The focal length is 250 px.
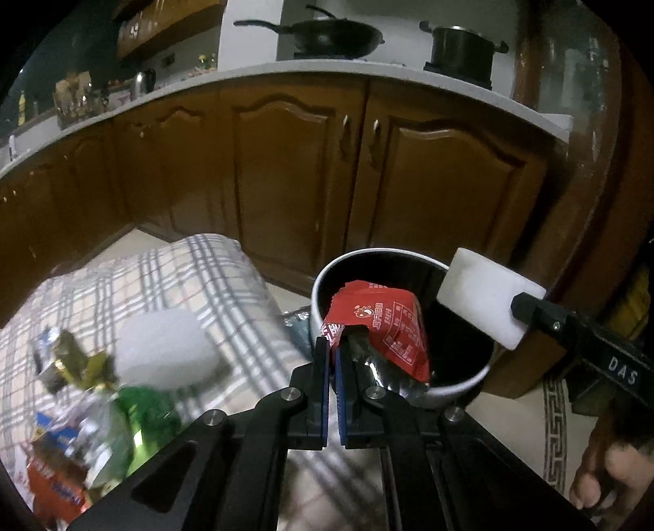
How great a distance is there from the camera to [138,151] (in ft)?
2.706

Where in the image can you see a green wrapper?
(151,417)

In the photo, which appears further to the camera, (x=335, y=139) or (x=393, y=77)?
(x=335, y=139)

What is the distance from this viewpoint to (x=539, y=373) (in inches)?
23.54

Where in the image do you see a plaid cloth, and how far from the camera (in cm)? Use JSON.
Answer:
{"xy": [196, 278], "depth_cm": 27.5}

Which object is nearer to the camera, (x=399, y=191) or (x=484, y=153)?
(x=484, y=153)

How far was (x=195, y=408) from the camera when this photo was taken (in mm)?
175

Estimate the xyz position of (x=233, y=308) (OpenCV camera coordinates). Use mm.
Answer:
(-98, 27, 243)

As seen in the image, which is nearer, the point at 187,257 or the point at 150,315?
the point at 150,315

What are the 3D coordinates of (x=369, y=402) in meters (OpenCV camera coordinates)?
(0.012, 0.040, 0.077)

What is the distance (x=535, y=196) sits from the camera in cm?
45.6

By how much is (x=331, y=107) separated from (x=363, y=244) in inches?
15.29

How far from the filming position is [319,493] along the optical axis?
5.29 inches

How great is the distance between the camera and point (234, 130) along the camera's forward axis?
629 mm

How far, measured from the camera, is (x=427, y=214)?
1.970 ft

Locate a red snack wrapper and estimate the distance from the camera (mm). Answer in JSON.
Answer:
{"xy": [384, 327], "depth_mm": 127}

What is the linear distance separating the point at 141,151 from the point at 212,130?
53.4cm

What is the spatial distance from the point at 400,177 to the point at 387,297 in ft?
1.713

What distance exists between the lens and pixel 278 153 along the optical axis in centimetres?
63.4

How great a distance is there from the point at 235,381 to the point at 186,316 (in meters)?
0.069
